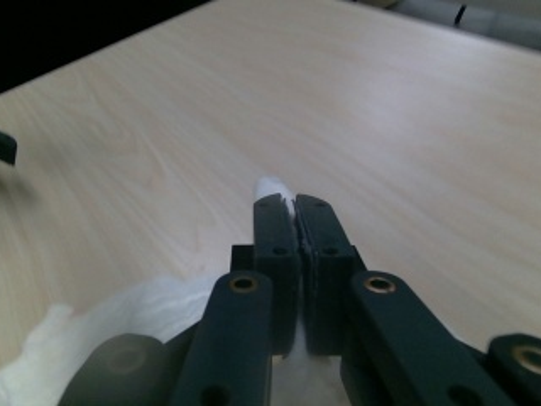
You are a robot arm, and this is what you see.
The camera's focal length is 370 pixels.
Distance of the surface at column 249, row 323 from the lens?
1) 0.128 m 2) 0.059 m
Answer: 2
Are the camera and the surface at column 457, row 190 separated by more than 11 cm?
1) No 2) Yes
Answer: 2
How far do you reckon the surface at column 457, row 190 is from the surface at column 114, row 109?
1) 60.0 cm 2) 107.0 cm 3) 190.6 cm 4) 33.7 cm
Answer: 4
